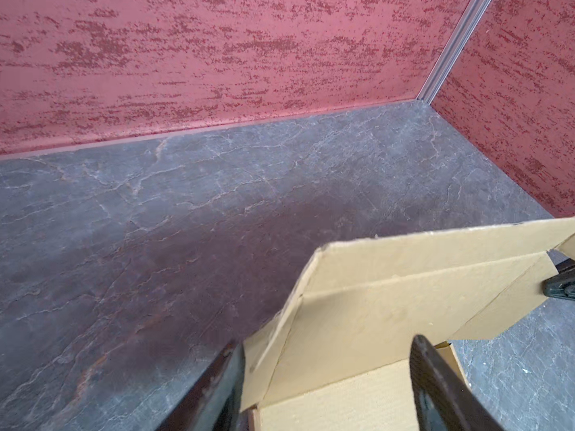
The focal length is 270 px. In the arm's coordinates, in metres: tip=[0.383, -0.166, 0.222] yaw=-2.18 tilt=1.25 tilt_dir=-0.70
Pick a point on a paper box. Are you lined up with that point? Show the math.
Paper box: pixel (446, 284)
Going straight down, the gripper lands at: (262, 426)
Gap right in the image ≈ 0.087 m
Gap up in the image ≈ 0.051 m
Image right, in the arm's axes = (cos(yaw), sin(yaw)) = (cos(-2.18), sin(-2.18)) = (-0.572, -0.820)
Image up, in the arm's axes = (-sin(yaw), cos(yaw)) = (0.820, -0.572)
Move = gap right × image right + gap up × image up = 0.087 × (-0.572, -0.820) + 0.051 × (0.820, -0.572) = (-0.008, -0.101) m
Goal = tip + move = (0.383, -0.166) + (-0.008, -0.101) = (0.375, -0.267) m
Distance to move = √((-0.008)² + (-0.101)²) = 0.101 m
Lined up (within 0.02 m)? 0.101 ≥ 0.02, so no
